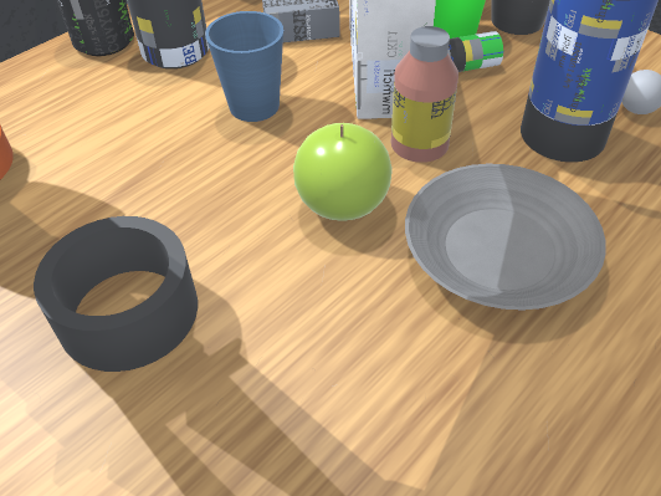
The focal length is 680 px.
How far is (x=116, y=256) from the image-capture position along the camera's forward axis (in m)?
0.500

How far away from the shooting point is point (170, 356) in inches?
18.30

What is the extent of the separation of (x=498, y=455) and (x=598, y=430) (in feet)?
0.218

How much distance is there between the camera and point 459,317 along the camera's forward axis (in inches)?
18.89

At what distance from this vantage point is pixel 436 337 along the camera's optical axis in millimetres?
469

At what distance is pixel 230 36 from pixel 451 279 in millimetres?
306

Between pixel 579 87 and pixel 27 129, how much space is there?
483mm

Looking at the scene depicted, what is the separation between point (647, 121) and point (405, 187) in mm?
244

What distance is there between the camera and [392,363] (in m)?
0.456

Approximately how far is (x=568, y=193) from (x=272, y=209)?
0.235 metres

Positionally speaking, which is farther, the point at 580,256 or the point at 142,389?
the point at 580,256

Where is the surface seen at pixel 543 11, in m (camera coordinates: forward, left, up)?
(0.702, -0.221, 0.245)

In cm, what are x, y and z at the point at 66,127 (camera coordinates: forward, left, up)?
(63.1, 24.2, 11.1)

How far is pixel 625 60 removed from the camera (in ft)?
1.685

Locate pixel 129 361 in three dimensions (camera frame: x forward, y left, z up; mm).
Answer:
(451, 132, -74)

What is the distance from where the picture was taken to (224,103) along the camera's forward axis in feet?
2.134

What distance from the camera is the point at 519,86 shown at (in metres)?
0.660

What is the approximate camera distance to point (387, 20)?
0.556 metres

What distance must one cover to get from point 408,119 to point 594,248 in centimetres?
18.0
